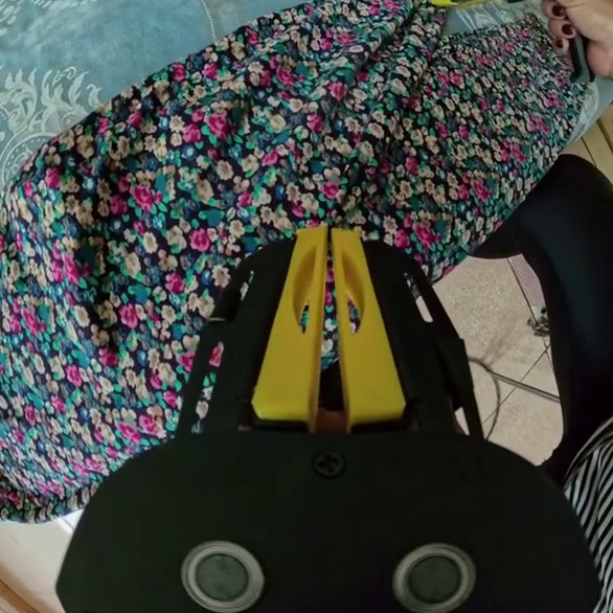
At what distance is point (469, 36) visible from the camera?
258 millimetres

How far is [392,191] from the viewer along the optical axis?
26.2 cm

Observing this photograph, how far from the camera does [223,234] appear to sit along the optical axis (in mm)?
235

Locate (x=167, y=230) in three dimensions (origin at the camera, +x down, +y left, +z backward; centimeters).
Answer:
(-5.9, 11.7, -22.6)

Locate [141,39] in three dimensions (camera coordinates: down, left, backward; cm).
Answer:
(-28.3, 19.9, -20.9)

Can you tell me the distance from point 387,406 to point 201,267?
0.206 meters

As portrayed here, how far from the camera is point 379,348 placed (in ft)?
0.259

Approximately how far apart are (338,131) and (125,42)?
278 millimetres

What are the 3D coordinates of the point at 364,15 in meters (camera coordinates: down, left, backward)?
(-0.350, -0.066, -0.236)

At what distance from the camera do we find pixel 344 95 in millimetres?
226

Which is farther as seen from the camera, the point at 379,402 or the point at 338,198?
the point at 338,198

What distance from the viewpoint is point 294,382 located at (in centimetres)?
7.2

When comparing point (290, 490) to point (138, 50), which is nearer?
point (290, 490)

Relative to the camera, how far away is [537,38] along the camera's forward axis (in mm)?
262

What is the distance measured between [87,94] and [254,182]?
0.228 metres

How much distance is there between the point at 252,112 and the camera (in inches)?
8.92

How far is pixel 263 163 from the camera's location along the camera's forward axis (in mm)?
228

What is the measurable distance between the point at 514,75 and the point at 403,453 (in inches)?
19.98

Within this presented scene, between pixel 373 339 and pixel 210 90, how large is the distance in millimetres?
285

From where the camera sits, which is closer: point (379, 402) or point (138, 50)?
point (379, 402)

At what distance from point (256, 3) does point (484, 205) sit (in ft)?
1.238
